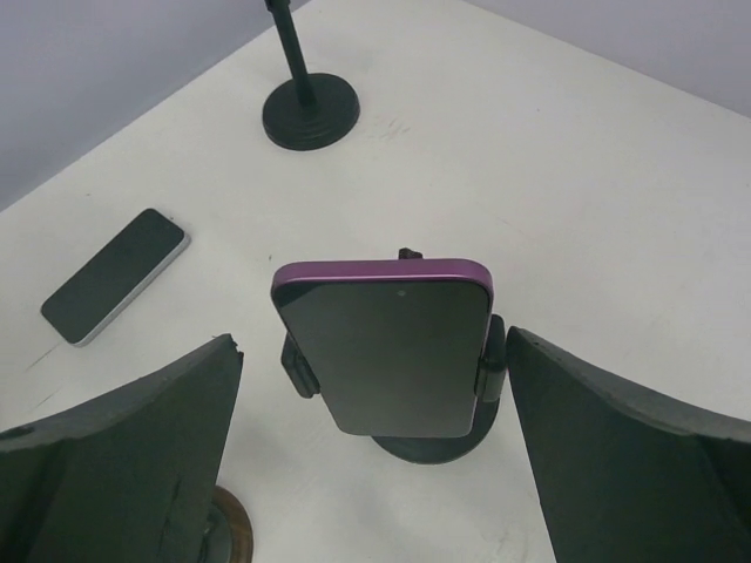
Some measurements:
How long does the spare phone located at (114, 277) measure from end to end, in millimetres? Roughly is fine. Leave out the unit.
144
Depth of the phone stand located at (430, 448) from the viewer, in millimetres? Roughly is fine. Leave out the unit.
331
